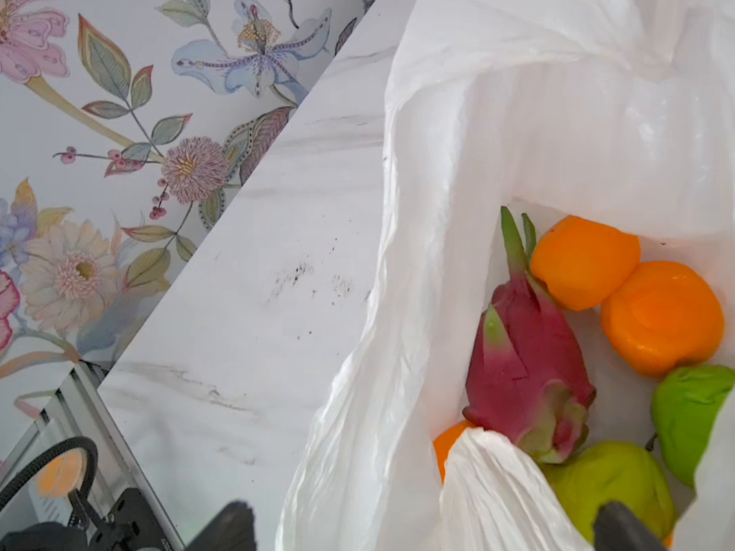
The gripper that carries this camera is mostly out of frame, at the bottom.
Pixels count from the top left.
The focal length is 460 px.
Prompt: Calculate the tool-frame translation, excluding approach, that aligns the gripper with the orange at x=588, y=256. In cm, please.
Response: The gripper should go 12.1 centimetres right and 5.0 centimetres down.

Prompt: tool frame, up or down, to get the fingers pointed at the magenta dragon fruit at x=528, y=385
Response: Shift down.

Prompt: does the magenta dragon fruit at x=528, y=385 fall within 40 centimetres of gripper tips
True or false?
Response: True.

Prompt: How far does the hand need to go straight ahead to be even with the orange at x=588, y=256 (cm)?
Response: The orange at x=588, y=256 is 22.2 centimetres ahead.

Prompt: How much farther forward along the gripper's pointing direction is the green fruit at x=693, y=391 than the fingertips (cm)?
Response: Looks like 14.8 centimetres.

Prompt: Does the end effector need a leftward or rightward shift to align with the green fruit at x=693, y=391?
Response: Going by the photo, right.

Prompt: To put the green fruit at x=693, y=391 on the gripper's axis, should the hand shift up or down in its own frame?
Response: Shift down.

